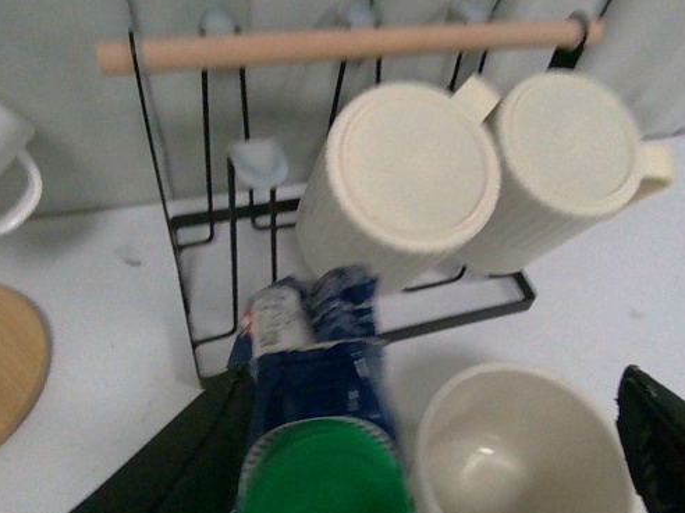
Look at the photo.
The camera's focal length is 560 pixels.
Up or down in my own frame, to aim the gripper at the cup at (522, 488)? down
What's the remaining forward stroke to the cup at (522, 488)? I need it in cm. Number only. 11.8
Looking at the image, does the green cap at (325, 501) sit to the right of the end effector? Nope.
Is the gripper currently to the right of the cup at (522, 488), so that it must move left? Nope.
